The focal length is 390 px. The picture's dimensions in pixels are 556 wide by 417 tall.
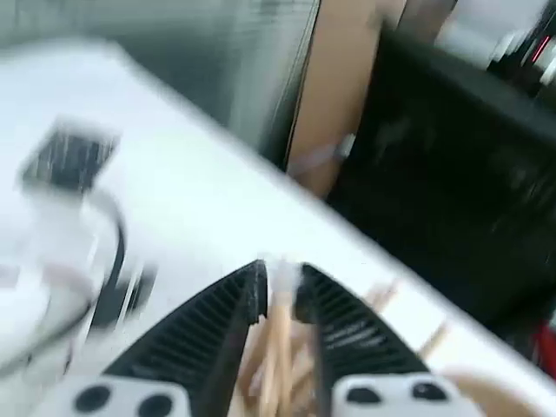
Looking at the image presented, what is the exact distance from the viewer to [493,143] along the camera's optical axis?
0.46 m

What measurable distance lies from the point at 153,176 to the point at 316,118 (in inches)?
26.89

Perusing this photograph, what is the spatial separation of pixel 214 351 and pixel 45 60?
0.59 metres

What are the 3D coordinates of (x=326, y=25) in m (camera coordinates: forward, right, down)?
(0.915, 0.092, -0.427)

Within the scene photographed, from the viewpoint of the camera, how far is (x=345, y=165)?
725 mm

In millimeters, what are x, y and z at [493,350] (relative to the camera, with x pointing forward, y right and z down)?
(396, 209, 143)

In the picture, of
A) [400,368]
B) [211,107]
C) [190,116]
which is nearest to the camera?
[400,368]

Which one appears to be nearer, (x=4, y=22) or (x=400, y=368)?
(x=400, y=368)

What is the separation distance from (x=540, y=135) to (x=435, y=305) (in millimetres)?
204

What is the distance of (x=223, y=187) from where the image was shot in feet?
1.49

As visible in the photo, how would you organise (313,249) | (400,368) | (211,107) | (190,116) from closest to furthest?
1. (400,368)
2. (313,249)
3. (190,116)
4. (211,107)

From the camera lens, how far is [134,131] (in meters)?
0.48

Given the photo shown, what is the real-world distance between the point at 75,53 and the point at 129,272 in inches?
15.49

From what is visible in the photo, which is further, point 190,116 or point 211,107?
point 211,107

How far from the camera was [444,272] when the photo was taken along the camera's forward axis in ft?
2.09

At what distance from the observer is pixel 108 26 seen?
67.8 cm

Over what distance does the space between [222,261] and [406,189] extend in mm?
375

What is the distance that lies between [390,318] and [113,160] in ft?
1.11

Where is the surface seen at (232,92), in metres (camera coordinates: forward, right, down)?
(1.007, -0.139, -0.299)

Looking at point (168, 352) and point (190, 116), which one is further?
point (190, 116)

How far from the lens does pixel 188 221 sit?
0.40 m

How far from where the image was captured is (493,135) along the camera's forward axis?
45.7 centimetres

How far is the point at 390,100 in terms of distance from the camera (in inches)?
22.69
